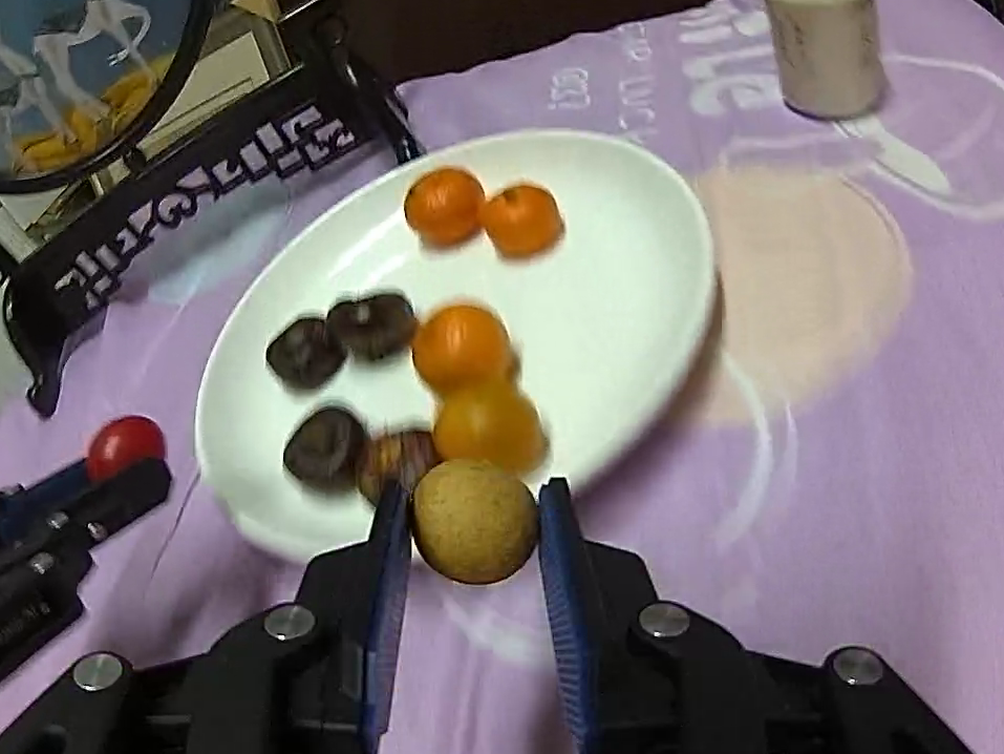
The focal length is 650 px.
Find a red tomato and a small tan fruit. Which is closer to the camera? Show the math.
Red tomato: at (133, 439), depth: about 20.1 cm
Small tan fruit: at (477, 520), depth: about 11.2 cm
Comparison: 11.2 < 20.1
Closer to the camera: small tan fruit
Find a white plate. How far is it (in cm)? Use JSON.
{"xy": [605, 320], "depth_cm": 27.6}
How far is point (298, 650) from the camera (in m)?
0.071
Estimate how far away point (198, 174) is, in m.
0.461
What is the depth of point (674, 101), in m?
0.384
